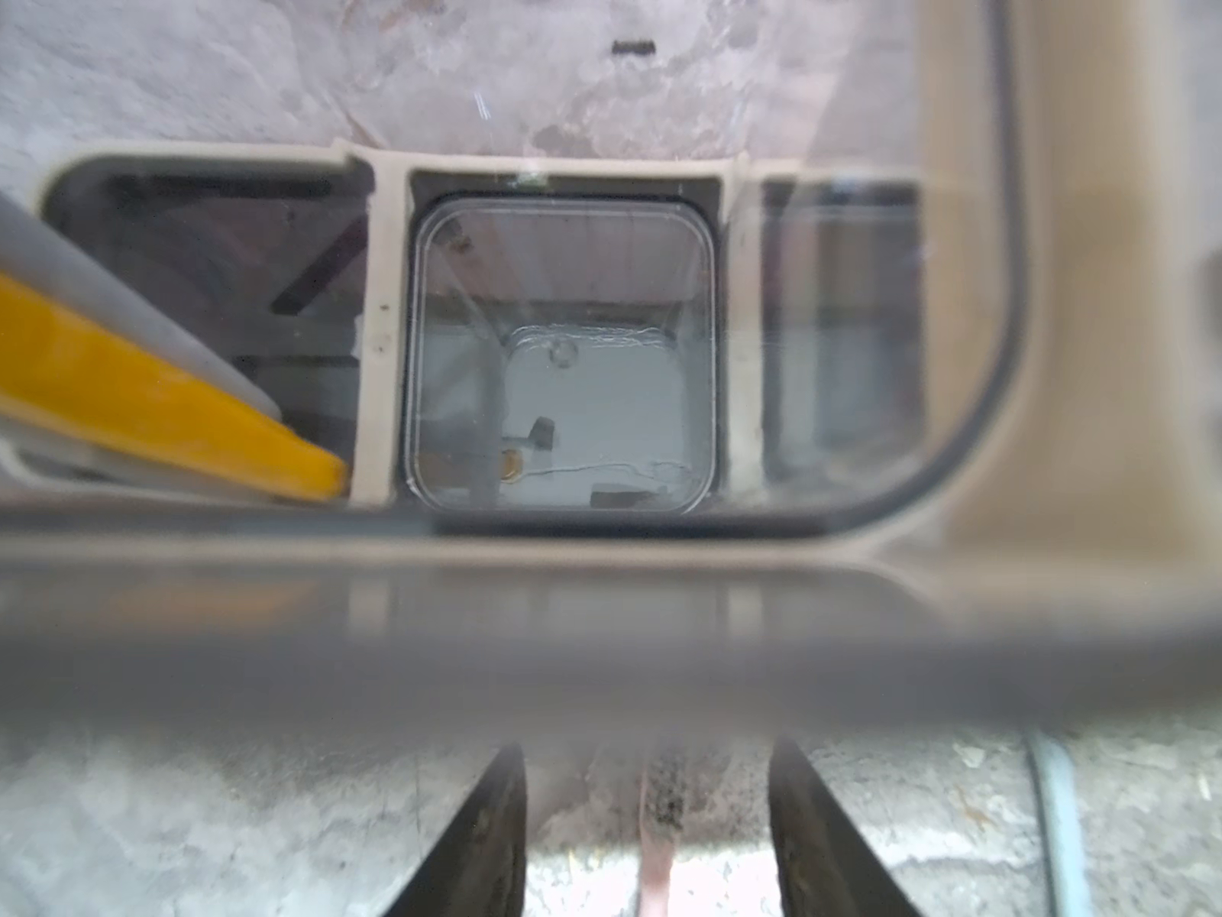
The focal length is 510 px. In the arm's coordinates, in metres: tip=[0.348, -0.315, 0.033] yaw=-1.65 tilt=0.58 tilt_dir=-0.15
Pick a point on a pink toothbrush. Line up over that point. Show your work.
Pink toothbrush: at (654, 861)
Where the gripper would land: (642, 719)
Offset right in the image ≈ 0.002 m
Offset up in the image ≈ -0.028 m
Image right, in the arm's axes = (cos(yaw), sin(yaw)) = (cos(-1.65), sin(-1.65)) = (-0.079, -0.997)
Image up, in the arm's axes = (-sin(yaw), cos(yaw)) = (0.997, -0.079)
Move = offset right × image right + offset up × image up = 0.002 × (-0.079, -0.997) + (-0.028) × (0.997, -0.079) = (-0.028, 0.000) m
Target = tip + move = (0.348, -0.315) + (-0.028, 0.000) = (0.320, -0.315) m
Length of the move = √((-0.028)² + 0.000²) = 0.028 m
Lined up before the move (within 0.02 m)? 0.028 ≥ 0.02, so no
